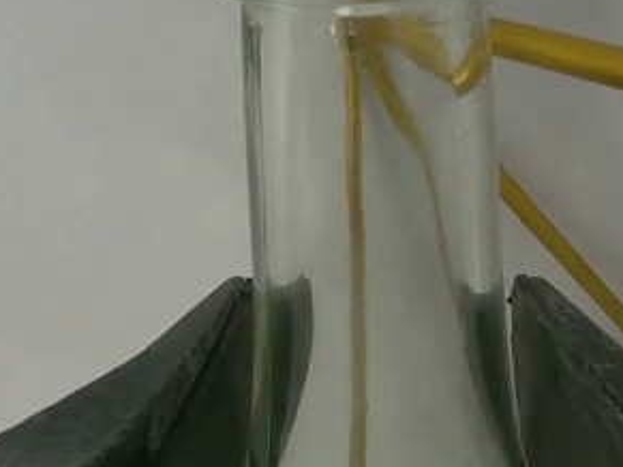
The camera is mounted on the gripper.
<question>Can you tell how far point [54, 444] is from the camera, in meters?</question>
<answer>Approximately 0.086 m.</answer>
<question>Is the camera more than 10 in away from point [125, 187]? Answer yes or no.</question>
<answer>No.</answer>
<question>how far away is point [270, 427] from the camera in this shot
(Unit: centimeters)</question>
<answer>Approximately 12.6 cm.</answer>
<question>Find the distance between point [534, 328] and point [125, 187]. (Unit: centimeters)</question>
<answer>Approximately 8.5 cm.</answer>
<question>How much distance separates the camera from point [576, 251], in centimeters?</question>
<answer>Approximately 22.1 cm.</answer>
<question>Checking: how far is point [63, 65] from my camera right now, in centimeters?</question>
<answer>Approximately 15.0 cm.</answer>
